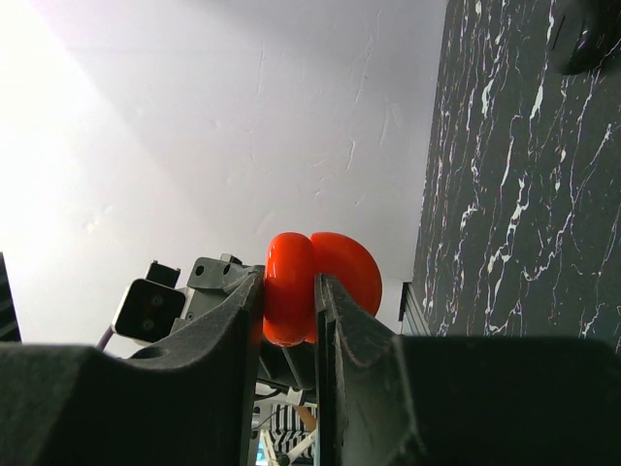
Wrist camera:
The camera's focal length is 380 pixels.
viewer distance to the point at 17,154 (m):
0.797
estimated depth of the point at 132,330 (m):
0.265
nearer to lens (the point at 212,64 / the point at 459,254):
point at 459,254
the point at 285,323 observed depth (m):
0.144
